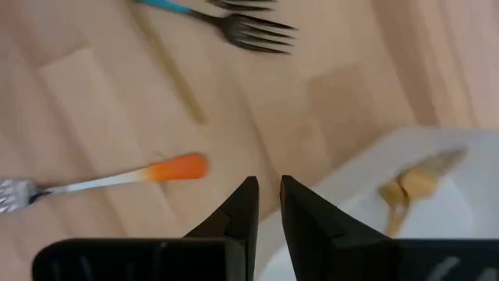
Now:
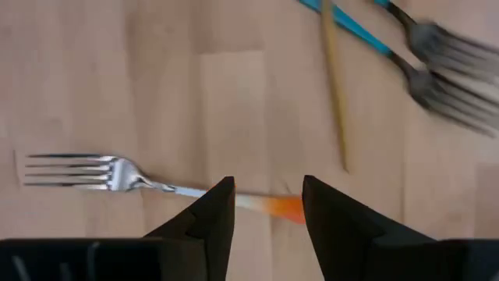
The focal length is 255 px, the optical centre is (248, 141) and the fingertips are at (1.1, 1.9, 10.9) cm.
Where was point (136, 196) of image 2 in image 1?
[42, 205]
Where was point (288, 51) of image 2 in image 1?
[110, 39]
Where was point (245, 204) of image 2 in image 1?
[131, 179]
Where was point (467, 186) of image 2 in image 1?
[300, 99]
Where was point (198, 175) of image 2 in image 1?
[85, 170]
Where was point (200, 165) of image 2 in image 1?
[83, 161]
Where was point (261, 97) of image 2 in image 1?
[106, 86]
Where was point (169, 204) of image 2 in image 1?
[76, 201]
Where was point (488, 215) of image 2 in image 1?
[326, 115]
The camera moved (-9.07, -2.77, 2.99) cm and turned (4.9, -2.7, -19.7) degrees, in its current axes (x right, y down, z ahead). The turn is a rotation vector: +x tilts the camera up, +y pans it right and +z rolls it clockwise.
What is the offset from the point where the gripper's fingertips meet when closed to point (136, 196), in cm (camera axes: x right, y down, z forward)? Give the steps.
In image 1: (42, 205)
Lens distortion: small
With the camera's turn undone = (42, 205) rotated by (-4.9, 2.7, 19.7) degrees = (46, 155)
Parallax in x = 46 − 136 = -90 px
Pixels from centre = 46 − 248 = -202 px
Depth = (focal length × move right − pixels from centre × move ahead) ÷ parallax = (255 × (-9.07) − (-202) × 2.99) ÷ (-90) = (-2312.85 − (-603.98)) ÷ (-90) = -1708.87 ÷ (-90) = 19.0 cm
Right of the camera = (x − centre x) × depth ÷ focal length = (136 − 248) × 19.0 ÷ 255 = -8.3 cm
Down from the camera = (y − centre y) × depth ÷ focal length = (196 − 141) × 19.0 ÷ 255 = 4.1 cm
From the fingertips = (right, down, depth) − fingertips = (-8.3, 4.1, 19.0) − (1.1, 1.9, 10.9) = (-9.4, 2.2, 8.1) cm
Between the fingers? no
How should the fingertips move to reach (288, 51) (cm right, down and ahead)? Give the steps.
In image 1: (110, 39)
Lens distortion: small
With the camera's turn undone = (110, 39) rotated by (-4.9, 2.7, 19.7) degrees = (166, 29)
Parallax in x = 166 − 288 = -122 px
Pixels from centre = 166 − 248 = -82 px
Depth = (focal length × move right − pixels from centre × move ahead) ÷ parallax = (255 × (-9.07) − (-82) × 2.99) ÷ (-122) = (-2312.85 − (-245.18)) ÷ (-122) = -2067.67 ÷ (-122) = 16.9 cm
Right of the camera = (x − centre x) × depth ÷ focal length = (288 − 248) × 16.9 ÷ 255 = 2.7 cm
Down from the camera = (y − centre y) × depth ÷ focal length = (51 − 141) × 16.9 ÷ 255 = -6.0 cm
From the fingertips = (right, down, depth) − fingertips = (2.7, -6.0, 16.9) − (1.1, 1.9, 10.9) = (1.6, -7.9, 6.0) cm
Between the fingers? no
